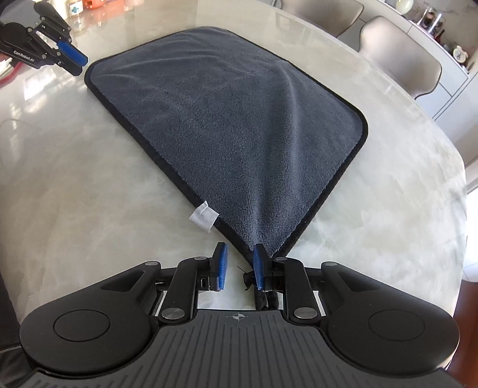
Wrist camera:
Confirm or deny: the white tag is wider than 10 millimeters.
yes
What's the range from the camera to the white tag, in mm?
roughly 192 millimeters
